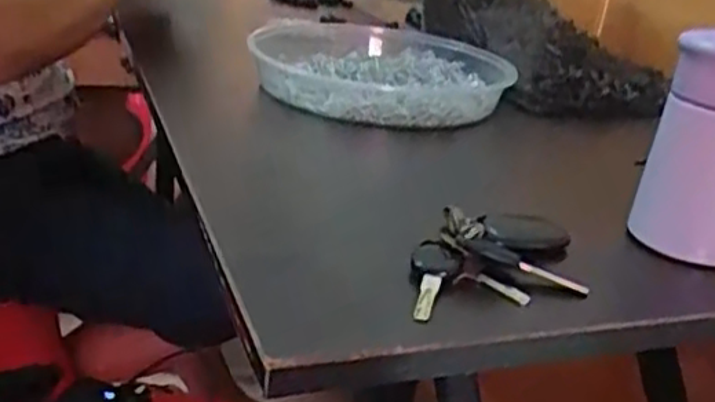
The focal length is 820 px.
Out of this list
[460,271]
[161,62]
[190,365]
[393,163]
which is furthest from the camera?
[161,62]

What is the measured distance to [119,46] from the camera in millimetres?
1499

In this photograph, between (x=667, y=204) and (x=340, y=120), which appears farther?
(x=340, y=120)

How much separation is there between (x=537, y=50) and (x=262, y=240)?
33.3 centimetres

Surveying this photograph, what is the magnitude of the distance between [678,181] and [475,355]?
20.0cm

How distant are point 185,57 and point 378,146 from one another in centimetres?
55.2

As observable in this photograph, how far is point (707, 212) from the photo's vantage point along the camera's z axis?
48.9 centimetres

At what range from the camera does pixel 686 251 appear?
500 mm

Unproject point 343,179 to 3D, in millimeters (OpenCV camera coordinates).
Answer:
(-13, -20, 775)

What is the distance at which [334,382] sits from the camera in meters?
0.35

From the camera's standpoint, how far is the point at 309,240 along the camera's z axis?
838 mm

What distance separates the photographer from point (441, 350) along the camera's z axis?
0.37 metres

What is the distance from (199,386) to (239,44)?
0.57m

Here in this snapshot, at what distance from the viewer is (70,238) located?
85.4 centimetres

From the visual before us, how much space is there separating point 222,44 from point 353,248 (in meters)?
0.53

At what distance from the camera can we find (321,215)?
815 mm

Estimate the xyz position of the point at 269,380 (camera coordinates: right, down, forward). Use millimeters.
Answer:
(-37, 75, 342)

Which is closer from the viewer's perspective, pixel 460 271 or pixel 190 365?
pixel 460 271

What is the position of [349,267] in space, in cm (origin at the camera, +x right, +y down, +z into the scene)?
(-0.9, 7.0, 86.6)

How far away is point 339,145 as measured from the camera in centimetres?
72.8

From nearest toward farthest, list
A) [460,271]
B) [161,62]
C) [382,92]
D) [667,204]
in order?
[460,271], [667,204], [382,92], [161,62]

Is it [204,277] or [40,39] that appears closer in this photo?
[40,39]

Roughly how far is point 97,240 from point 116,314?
0.282 feet
